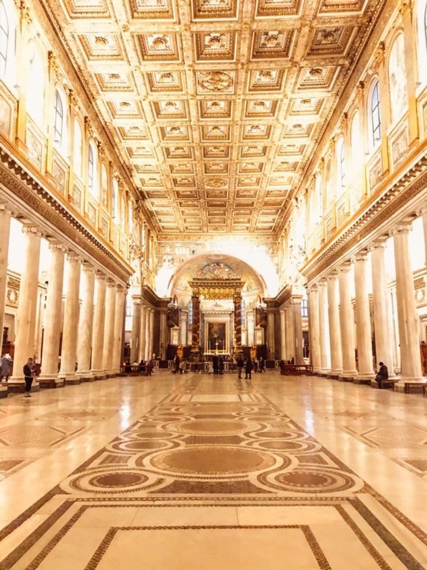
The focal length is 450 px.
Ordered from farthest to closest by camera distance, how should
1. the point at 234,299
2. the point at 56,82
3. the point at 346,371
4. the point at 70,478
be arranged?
1. the point at 234,299
2. the point at 346,371
3. the point at 56,82
4. the point at 70,478

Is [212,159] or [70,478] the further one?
[212,159]

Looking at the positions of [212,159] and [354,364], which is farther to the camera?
[212,159]

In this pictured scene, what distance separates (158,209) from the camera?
33000 mm

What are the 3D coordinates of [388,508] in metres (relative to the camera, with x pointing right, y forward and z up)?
(1.21, 3.13, -1.55)

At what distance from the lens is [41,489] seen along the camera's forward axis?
11.7 feet

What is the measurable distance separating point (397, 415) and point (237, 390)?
658cm

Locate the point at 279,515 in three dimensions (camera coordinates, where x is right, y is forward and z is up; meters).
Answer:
(0.44, 2.99, -1.53)

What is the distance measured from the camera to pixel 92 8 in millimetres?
14008

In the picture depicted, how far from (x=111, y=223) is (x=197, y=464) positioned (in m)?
19.5

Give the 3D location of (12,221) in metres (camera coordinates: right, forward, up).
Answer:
(-9.25, 20.84, 2.92)

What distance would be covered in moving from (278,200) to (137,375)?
1551cm

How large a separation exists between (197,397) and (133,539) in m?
8.88

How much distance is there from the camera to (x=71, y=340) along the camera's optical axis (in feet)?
56.7

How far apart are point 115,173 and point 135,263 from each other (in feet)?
22.6

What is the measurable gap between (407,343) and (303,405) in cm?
529

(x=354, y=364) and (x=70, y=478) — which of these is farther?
(x=354, y=364)

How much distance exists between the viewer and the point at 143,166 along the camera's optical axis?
2606cm

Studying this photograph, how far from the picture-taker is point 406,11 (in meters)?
12.4

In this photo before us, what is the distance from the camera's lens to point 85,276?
19.8m

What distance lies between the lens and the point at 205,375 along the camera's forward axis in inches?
1030

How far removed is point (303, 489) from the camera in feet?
11.6

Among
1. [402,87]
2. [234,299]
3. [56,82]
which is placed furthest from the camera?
[234,299]
